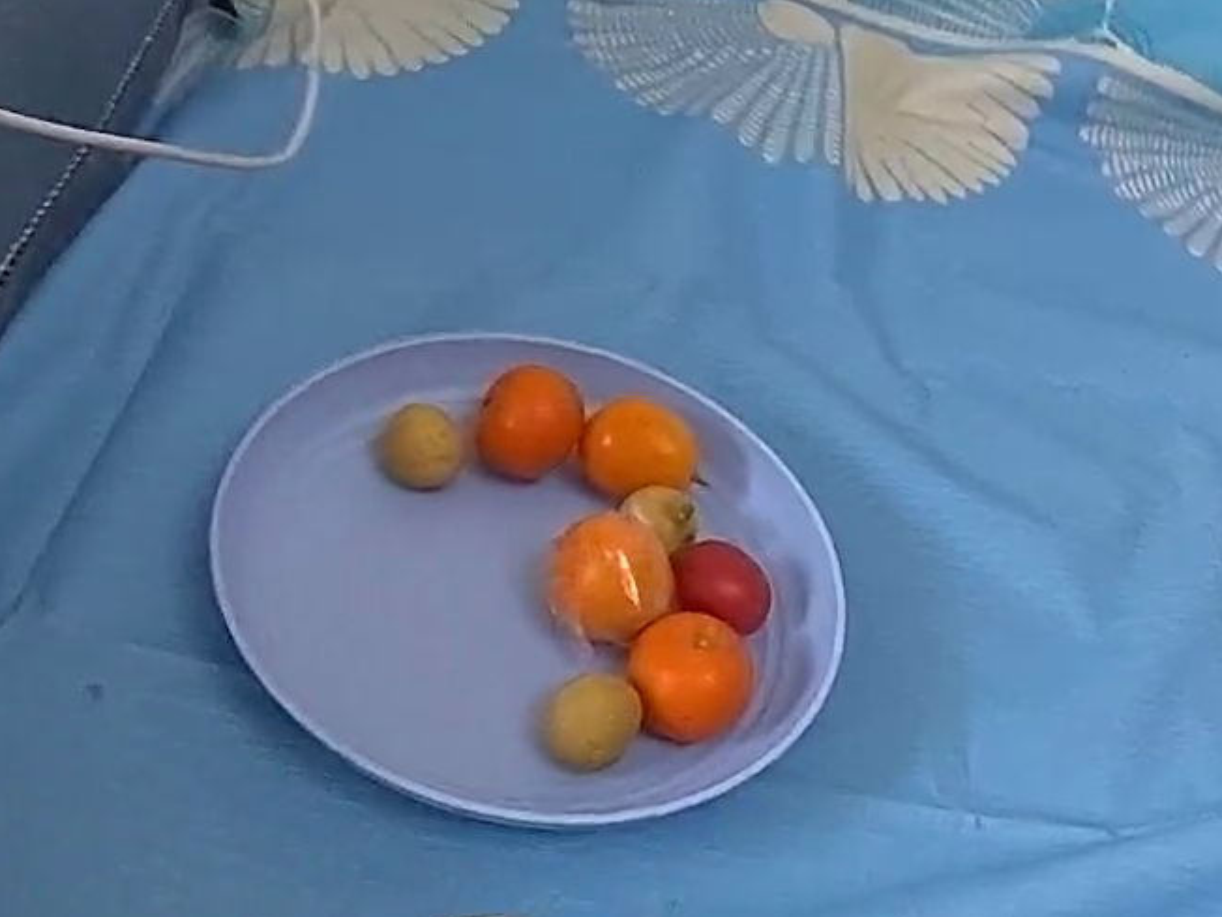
Roughly how far is the red fruit at (716, 580) from the pale blue plate at (383, 614) in the actual scene, in inches?

roughly 4.0 in

The pale blue plate less wide than 20 in?

yes

From where this photo was taken, how far away is the red fruit at (716, 580), in inches?

roughly 16.4 in

